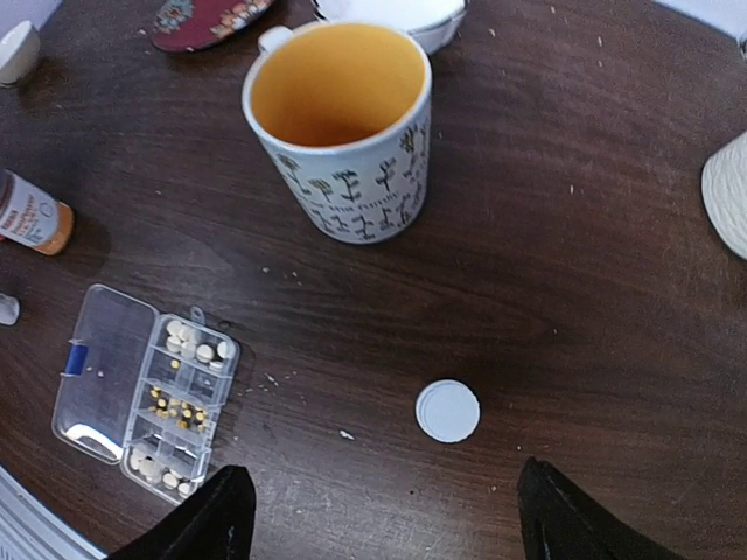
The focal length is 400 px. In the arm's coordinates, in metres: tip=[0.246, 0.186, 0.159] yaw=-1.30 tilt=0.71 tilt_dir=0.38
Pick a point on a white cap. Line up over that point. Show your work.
White cap: at (447, 408)
Spot straight below the gripper: (408, 432)
Offset right in the picture ≈ 0.021 m
Offset up in the picture ≈ 0.016 m
Picture right, in the arm's axes = (cos(yaw), sin(yaw)) = (cos(-1.30), sin(-1.30)) = (0.267, -0.964)
Picture up, in the arm's axes = (-sin(yaw), cos(yaw)) = (0.964, 0.267)
Move = offset right × picture right + offset up × picture up = 0.021 × (0.267, -0.964) + 0.016 × (0.964, 0.267) = (0.021, -0.016) m
New position = tip + move = (0.246, 0.186) + (0.021, -0.016) = (0.267, 0.170) m
Length of the move = √(0.021² + (-0.016)²) = 0.026 m
Lined up to begin with (within 0.02 m)? 0.026 ≥ 0.02, so no
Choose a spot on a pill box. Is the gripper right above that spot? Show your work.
Pill box: at (138, 401)
Spot straight below the gripper: (408, 432)
Offset right in the picture ≈ -0.195 m
Offset up in the picture ≈ 0.011 m
Picture right, in the arm's axes = (cos(yaw), sin(yaw)) = (cos(-1.30), sin(-1.30)) = (0.267, -0.964)
Picture up, in the arm's axes = (-sin(yaw), cos(yaw)) = (0.964, 0.267)
Move = offset right × picture right + offset up × picture up = -0.195 × (0.267, -0.964) + 0.011 × (0.964, 0.267) = (-0.041, 0.191) m
New position = tip + move = (0.246, 0.186) + (-0.041, 0.191) = (0.205, 0.377) m
Length of the move = √((-0.041)² + 0.191²) = 0.195 m
Lined up (within 0.02 m)? 0.195 ≥ 0.02, so no
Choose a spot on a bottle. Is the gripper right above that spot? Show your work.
Bottle: at (35, 221)
Spot straight below the gripper: (408, 432)
Offset right in the picture ≈ -0.307 m
Offset up in the picture ≈ 0.147 m
Picture right, in the arm's axes = (cos(yaw), sin(yaw)) = (cos(-1.30), sin(-1.30)) = (0.267, -0.964)
Picture up, in the arm's axes = (-sin(yaw), cos(yaw)) = (0.964, 0.267)
Move = offset right × picture right + offset up × picture up = -0.307 × (0.267, -0.964) + 0.147 × (0.964, 0.267) = (0.060, 0.335) m
New position = tip + move = (0.246, 0.186) + (0.060, 0.335) = (0.306, 0.521) m
Length of the move = √(0.060² + 0.335²) = 0.340 m
Lined up (within 0.02 m)? 0.340 ≥ 0.02, so no
